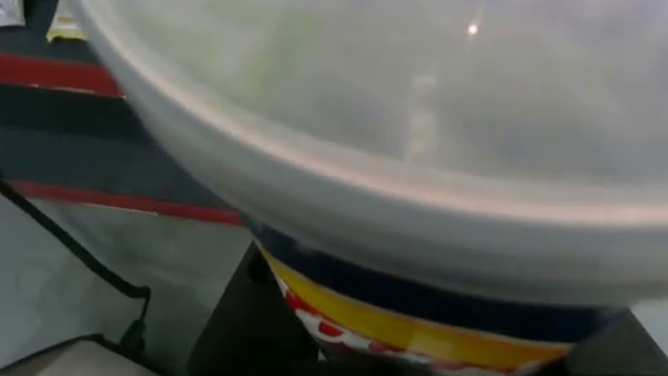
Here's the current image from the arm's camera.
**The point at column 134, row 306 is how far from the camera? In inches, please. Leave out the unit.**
38.6

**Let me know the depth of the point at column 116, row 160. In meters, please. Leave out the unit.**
0.974

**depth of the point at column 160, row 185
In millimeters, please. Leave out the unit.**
953

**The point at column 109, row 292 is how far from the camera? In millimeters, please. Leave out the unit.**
988

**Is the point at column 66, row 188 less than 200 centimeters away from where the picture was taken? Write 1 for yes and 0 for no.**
1

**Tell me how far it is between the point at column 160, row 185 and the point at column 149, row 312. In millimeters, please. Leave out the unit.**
274

